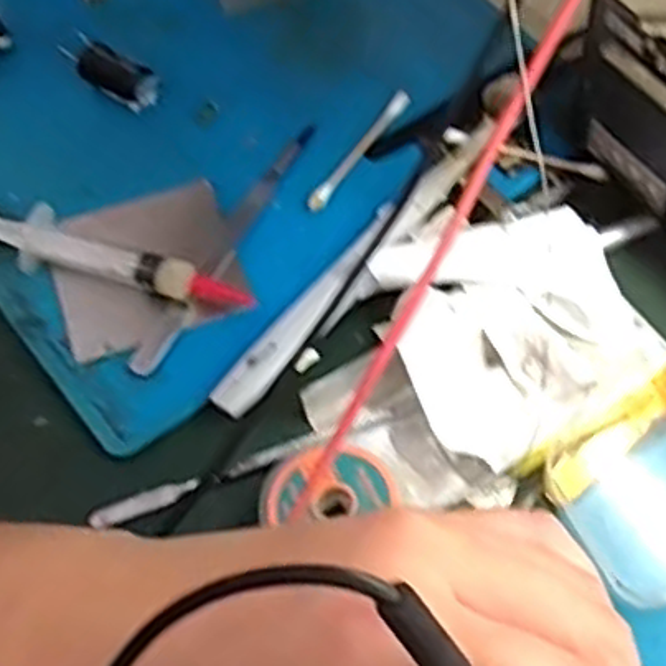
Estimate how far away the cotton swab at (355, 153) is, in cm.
39.5
